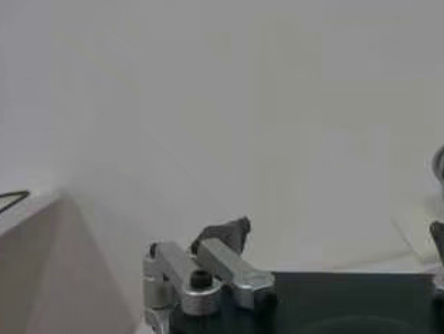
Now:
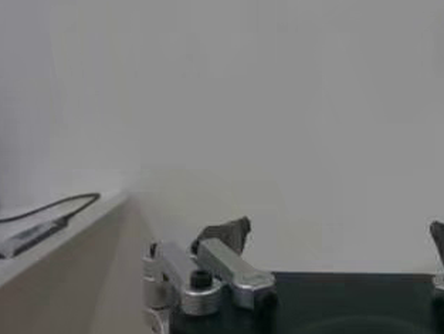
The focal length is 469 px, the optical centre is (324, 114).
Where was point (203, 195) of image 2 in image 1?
[143, 190]
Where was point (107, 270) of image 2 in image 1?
[40, 272]
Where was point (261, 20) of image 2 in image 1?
[202, 7]
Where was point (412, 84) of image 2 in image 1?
[357, 73]
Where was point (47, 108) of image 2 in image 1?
out of view
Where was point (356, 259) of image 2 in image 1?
[304, 250]
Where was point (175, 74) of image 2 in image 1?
[110, 63]
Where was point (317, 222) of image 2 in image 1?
[263, 214]
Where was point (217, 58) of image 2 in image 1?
[156, 47]
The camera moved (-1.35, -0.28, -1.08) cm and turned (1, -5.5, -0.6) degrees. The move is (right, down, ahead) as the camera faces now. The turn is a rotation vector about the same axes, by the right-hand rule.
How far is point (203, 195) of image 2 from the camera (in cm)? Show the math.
In image 1: (143, 190)
Lens distortion: small
With the camera's turn undone = (143, 190) rotated by (-1, 5.5, 0.6) degrees = (192, 194)
Parallax in x = 192 - 203 = -11 px
Pixels from centre = 192 - 324 = -132 px
Depth = (focal length × move right - pixels from centre × move ahead) / parallax = (469 × (-1.35) - (-132) × (-1.08)) / (-11) = (-633.15 - 142.56) / (-11) = -775.71 / (-11) = 70.5 cm
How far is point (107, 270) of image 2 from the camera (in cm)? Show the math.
In image 1: (40, 272)
Lens distortion: small
With the camera's turn undone = (40, 272) rotated by (-1, 5.5, 0.6) degrees = (95, 270)
Parallax in x = 95 - 107 = -12 px
Pixels from centre = 95 - 324 = -229 px
Depth = (focal length × move right - pixels from centre × move ahead) / parallax = (469 × (-1.35) - (-229) × (-1.08)) / (-12) = (-633.15 - 247.32) / (-12) = -880.47 / (-12) = 73.4 cm
